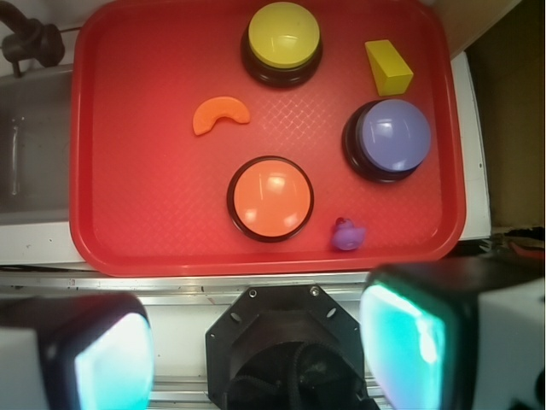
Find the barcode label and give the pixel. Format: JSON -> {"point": null}
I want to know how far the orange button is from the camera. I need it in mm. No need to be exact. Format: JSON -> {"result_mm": 264}
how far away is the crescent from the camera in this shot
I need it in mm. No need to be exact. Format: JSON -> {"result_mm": 289}
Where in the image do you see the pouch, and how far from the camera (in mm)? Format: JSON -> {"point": null, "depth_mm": null}
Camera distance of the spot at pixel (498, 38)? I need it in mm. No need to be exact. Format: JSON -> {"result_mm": 277}
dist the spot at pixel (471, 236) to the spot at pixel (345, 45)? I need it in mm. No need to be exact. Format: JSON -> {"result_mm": 257}
